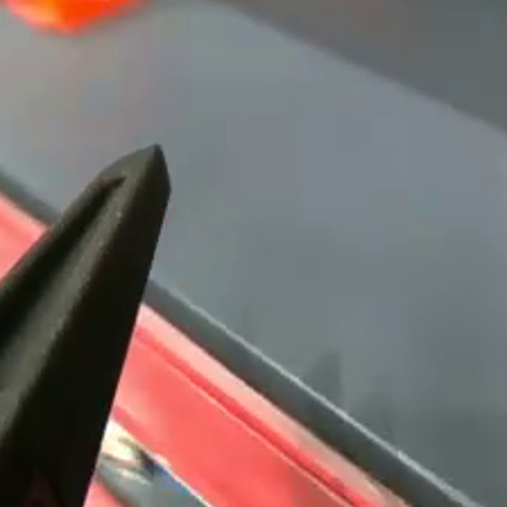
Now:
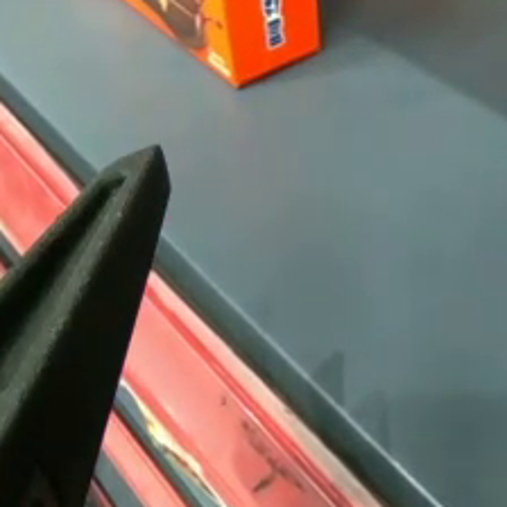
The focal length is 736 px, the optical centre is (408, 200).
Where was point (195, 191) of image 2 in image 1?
[25, 121]
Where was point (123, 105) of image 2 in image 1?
out of view
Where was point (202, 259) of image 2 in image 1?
[32, 173]
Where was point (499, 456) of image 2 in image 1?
[289, 289]
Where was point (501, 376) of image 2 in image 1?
[293, 233]
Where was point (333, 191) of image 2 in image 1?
[151, 110]
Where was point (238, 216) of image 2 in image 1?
[65, 137]
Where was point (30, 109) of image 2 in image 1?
out of view
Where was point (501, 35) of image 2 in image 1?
out of view
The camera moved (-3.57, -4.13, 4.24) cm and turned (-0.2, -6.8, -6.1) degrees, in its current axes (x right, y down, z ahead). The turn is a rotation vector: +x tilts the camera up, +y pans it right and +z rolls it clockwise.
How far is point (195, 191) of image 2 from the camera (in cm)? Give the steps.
Same point in image 1: (25, 121)
Lens distortion: too large to triangulate
Depth ~ 24.8 cm
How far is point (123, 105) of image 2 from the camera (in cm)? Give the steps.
Same point in image 1: out of view, so can't triangulate
Depth ~ 27.7 cm
